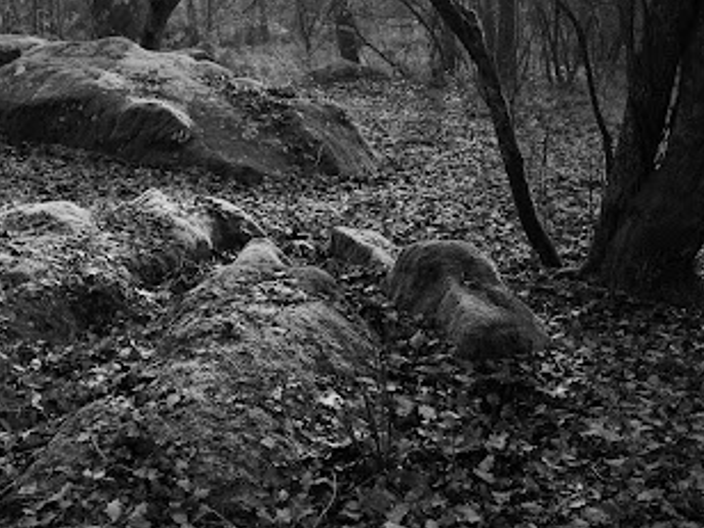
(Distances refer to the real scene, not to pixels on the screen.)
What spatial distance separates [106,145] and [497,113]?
6205 millimetres

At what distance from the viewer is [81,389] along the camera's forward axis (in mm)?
5661

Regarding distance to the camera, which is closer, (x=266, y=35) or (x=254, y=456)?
(x=254, y=456)

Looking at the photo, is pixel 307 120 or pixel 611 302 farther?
pixel 307 120

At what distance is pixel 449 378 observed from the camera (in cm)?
599

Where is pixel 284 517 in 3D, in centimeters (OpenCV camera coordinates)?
(-36, 135, 455)

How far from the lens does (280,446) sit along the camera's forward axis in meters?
4.96

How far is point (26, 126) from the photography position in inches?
483

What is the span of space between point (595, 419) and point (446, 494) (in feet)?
4.17

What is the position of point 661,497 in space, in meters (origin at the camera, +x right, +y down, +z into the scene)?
(1.67, 1.27, 4.90)

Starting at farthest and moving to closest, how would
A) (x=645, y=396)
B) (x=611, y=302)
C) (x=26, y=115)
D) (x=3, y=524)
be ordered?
(x=26, y=115) > (x=611, y=302) > (x=645, y=396) > (x=3, y=524)

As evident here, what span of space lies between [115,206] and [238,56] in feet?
57.4

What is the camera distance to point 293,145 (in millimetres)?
12257

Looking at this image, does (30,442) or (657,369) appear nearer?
(30,442)

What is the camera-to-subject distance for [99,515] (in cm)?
440

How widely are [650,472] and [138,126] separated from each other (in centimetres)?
863

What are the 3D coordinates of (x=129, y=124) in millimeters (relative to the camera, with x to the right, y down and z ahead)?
(-3102, -1937, 11752)

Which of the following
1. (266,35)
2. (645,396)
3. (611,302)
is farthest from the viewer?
(266,35)

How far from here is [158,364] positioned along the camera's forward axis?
18.5 ft

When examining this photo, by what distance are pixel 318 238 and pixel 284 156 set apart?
346 centimetres

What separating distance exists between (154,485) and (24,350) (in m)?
1.96

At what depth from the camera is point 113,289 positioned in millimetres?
6838

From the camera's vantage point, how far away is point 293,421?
5170 millimetres
